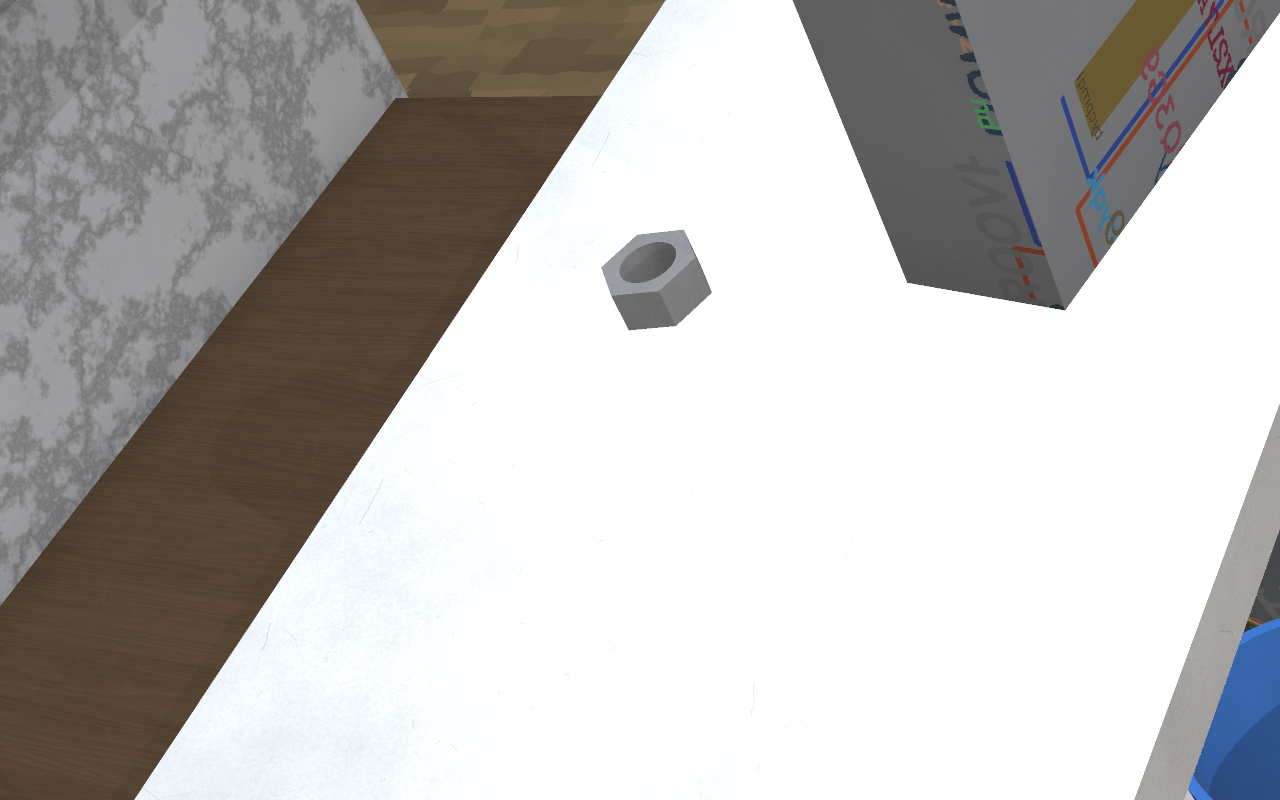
Measured from the camera, the spot at (647, 0) sits behind the nut located at (656, 280) by 3072mm.
The spot at (876, 193) appears at a camera distance of 465mm.
Looking through the camera, the spot at (981, 650) is about 403mm away.
Of the spot at (290, 298) and the spot at (453, 437), the one with the larger depth is the spot at (290, 298).
The distance between the lens and the spot at (773, 491) is 451mm.
From the lens, the spot at (643, 9) is about 3554mm away.
